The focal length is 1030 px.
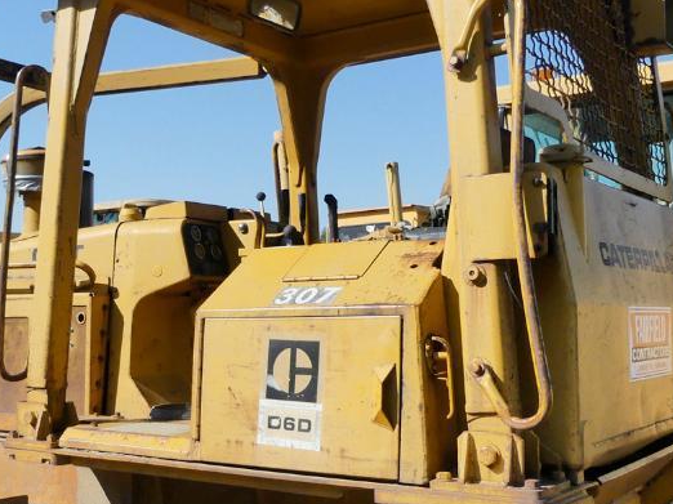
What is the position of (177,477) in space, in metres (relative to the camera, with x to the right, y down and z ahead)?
(-0.51, 0.73, 3.28)

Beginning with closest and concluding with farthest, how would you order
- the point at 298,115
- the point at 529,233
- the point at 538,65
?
the point at 529,233 → the point at 538,65 → the point at 298,115

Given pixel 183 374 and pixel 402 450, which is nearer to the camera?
pixel 402 450

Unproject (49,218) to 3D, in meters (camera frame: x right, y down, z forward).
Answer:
(-1.02, -0.12, 3.58)

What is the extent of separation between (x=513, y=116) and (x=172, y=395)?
1.96 metres

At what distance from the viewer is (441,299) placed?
293 cm

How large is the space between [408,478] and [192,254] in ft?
5.03

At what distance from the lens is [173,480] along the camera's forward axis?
11.9ft

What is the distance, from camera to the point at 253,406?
9.89 ft

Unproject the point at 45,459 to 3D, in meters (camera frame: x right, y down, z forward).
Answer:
(-1.00, 0.72, 3.44)

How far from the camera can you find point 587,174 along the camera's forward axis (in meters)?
3.27

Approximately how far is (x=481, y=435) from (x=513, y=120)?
81cm

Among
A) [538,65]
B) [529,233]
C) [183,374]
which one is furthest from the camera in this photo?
[183,374]

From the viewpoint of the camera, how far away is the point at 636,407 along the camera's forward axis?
337cm

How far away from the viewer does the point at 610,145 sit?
389 centimetres

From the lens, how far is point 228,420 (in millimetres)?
3043

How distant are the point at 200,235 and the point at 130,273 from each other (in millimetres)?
318

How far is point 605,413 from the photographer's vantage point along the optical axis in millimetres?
3083

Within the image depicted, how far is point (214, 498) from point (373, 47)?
2.21 metres

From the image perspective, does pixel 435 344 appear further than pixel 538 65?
No

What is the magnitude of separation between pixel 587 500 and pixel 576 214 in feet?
2.64

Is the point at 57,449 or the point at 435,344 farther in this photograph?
the point at 57,449

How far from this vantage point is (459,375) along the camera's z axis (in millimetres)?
2849
